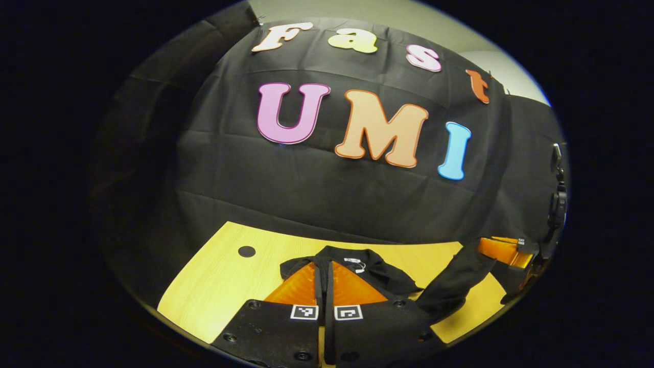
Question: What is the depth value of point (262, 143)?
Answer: Approximately 569 mm.

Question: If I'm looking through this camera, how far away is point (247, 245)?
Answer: Its depth is about 398 mm.

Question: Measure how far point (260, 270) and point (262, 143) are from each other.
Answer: It comes to 495 mm.

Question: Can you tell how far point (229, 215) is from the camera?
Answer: Approximately 645 mm.

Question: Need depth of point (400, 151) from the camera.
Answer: I'd say 553 mm.

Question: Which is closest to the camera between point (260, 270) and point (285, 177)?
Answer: The closer one is point (260, 270).

